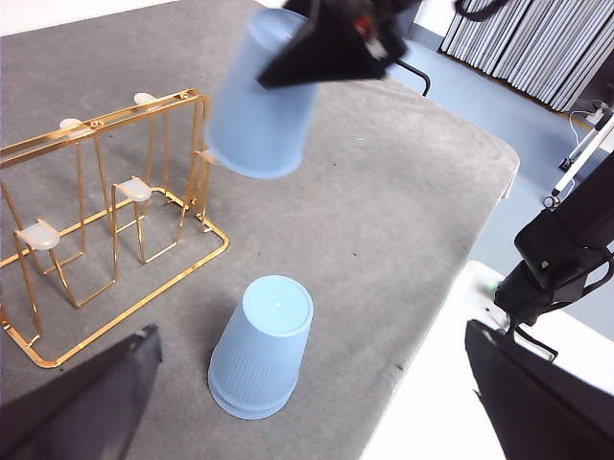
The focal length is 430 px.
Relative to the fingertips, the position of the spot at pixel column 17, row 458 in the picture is lower.
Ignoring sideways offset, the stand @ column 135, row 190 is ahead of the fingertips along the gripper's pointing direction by 24.1 centimetres.
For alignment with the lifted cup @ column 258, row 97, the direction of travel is left.
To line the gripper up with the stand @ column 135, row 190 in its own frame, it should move 14.7 centimetres left and 2.3 centimetres down.
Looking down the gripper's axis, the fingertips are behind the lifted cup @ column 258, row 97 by 21.4 centimetres.
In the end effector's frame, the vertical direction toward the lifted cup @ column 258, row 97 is up.
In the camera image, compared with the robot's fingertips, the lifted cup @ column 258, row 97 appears higher.
